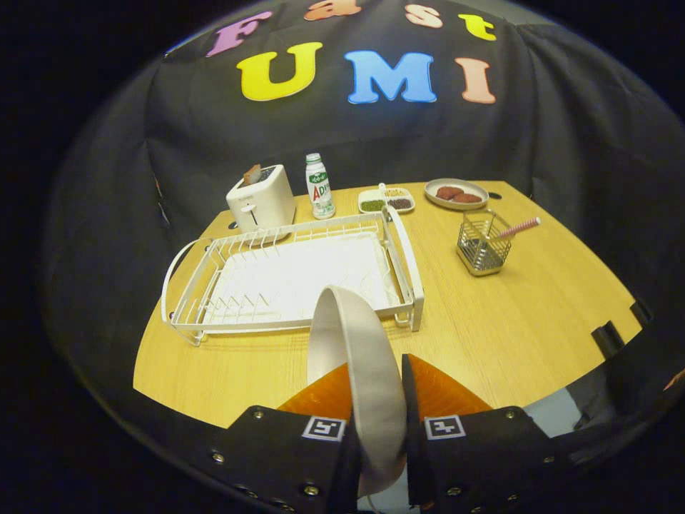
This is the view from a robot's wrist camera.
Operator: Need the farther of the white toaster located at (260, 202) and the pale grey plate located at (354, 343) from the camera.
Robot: The white toaster.
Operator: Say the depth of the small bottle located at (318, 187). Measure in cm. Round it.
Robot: 56 centimeters.
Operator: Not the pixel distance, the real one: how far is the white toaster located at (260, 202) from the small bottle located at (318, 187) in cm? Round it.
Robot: 15 centimeters.
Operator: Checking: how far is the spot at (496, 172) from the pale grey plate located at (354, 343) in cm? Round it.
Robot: 111 centimeters.
